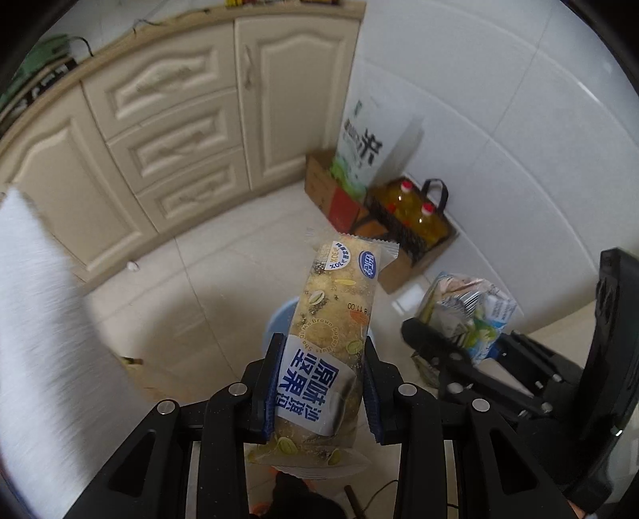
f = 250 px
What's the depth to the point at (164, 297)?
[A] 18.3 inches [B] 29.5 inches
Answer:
[B] 29.5 inches
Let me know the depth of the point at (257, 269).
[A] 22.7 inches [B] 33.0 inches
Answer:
[B] 33.0 inches
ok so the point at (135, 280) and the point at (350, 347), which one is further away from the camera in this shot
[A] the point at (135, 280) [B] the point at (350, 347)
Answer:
[A] the point at (135, 280)
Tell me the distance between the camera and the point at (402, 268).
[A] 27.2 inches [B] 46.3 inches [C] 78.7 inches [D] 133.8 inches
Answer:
[A] 27.2 inches
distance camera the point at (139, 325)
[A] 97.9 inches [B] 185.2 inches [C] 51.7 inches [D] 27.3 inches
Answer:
[D] 27.3 inches
